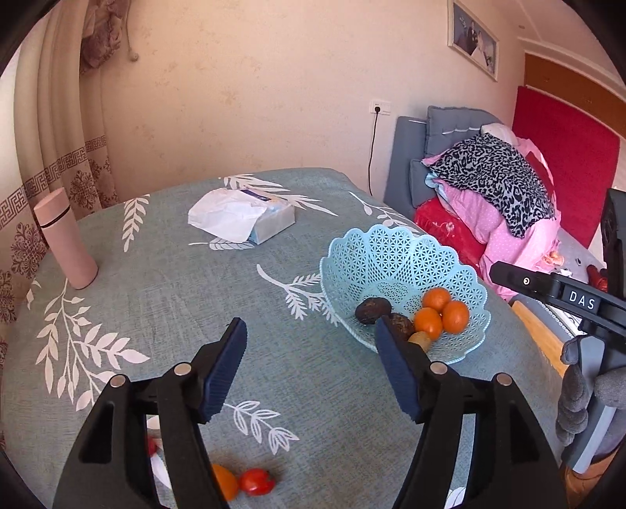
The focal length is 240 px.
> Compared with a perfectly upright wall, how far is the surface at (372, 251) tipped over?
Approximately 43 degrees
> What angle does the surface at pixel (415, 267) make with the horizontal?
Approximately 41 degrees
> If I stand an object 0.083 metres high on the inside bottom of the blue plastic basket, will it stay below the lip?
No
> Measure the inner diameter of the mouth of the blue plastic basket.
Approximately 0.203 metres
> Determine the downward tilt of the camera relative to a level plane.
Approximately 39 degrees
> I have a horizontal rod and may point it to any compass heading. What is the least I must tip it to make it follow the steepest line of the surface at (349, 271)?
Approximately 41 degrees
